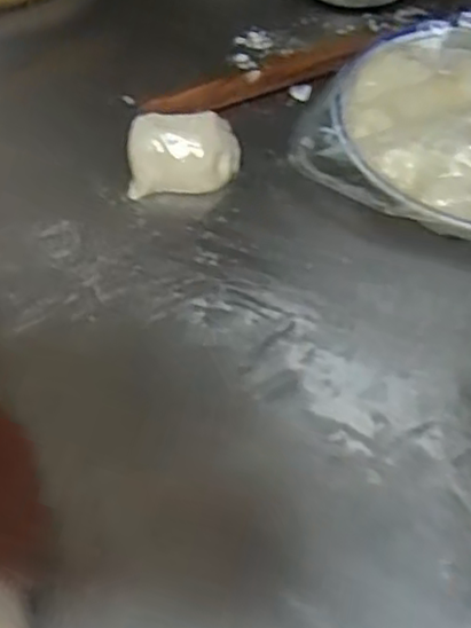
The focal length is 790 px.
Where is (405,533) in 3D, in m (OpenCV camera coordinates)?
(0.100, 0.129, 0.498)

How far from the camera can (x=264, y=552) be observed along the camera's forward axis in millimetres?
489

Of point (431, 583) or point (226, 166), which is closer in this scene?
point (431, 583)

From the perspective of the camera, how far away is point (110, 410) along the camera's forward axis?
52.2 cm

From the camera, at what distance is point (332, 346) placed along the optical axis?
1.874 ft

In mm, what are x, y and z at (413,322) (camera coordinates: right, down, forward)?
(127, 4, 586)

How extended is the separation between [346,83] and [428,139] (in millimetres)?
86

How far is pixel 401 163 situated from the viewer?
536 millimetres

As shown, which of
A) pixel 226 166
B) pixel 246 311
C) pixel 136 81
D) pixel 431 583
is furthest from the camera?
pixel 136 81

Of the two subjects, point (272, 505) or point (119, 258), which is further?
point (119, 258)

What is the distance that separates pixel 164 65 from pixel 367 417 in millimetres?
410

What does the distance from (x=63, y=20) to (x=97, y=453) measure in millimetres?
495

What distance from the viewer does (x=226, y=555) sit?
1.601 feet

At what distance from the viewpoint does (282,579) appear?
1.581ft

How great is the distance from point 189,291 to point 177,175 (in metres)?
0.11

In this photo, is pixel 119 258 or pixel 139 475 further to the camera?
pixel 119 258

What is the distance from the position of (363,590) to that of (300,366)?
0.494 ft

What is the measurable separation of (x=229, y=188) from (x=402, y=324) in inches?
7.22

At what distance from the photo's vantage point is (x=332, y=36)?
77.0 cm

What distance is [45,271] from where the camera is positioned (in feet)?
1.96

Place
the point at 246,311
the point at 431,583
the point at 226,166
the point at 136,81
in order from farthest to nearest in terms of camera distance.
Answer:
1. the point at 136,81
2. the point at 226,166
3. the point at 246,311
4. the point at 431,583

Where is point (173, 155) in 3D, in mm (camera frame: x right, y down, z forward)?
(-51, -132, 641)

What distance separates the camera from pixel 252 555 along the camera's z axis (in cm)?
48.8
